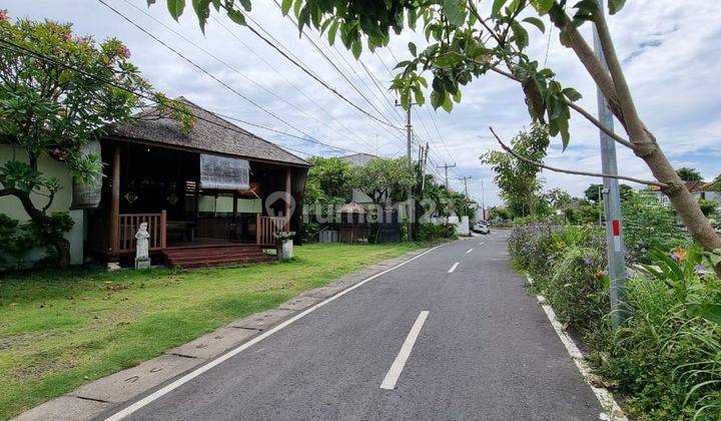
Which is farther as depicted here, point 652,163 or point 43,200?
point 43,200

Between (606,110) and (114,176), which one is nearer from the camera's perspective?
(606,110)

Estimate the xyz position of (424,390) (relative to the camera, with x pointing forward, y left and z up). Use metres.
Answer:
(4.29, -0.67, -1.88)

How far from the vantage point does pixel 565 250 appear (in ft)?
27.3

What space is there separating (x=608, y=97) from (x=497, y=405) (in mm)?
3482

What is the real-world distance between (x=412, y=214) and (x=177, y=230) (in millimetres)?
17590

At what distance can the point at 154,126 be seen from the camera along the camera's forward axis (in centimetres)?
1429

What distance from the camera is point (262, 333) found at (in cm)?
659

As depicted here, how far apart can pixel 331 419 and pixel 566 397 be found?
2.37m

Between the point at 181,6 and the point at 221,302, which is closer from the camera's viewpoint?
the point at 181,6

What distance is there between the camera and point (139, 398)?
4.25 meters

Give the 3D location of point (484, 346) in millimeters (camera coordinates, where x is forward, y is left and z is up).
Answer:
(5719, -1726, -1894)

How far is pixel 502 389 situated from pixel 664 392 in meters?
1.41

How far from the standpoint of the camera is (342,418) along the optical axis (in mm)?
3736

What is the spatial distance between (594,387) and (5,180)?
39.5ft

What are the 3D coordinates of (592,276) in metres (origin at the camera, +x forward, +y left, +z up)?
(6.23, -3.52, -1.00)

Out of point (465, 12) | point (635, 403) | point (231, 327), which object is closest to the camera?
point (465, 12)

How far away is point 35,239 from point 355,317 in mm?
10162

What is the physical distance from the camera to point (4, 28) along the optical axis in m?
9.71

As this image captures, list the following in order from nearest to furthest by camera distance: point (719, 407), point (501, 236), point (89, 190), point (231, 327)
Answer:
1. point (719, 407)
2. point (231, 327)
3. point (89, 190)
4. point (501, 236)

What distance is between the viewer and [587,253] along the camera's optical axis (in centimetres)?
664

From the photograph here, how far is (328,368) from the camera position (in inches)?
195

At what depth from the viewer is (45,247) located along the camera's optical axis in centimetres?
1227
